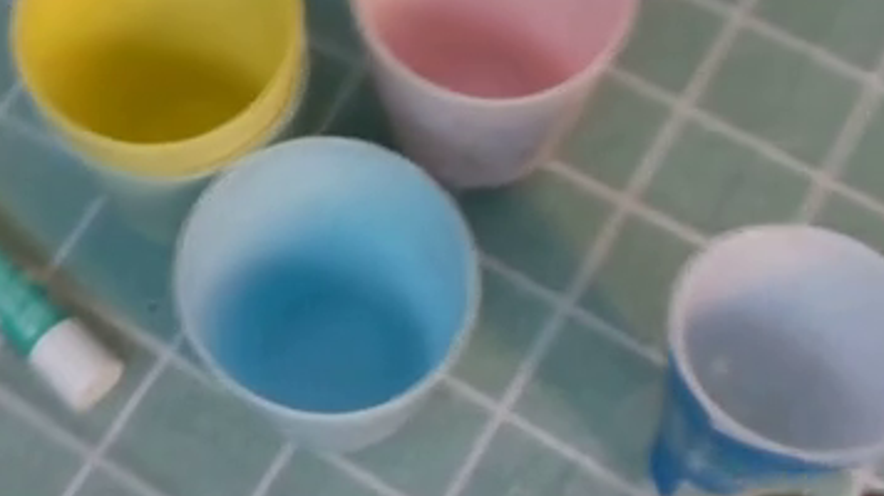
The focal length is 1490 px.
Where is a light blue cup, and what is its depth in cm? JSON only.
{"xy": [843, 370], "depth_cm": 37.8}
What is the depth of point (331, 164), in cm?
41.8
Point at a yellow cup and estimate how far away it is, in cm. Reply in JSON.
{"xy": [160, 21], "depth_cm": 45.6}
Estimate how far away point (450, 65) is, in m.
0.489
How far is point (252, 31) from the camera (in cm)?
45.3
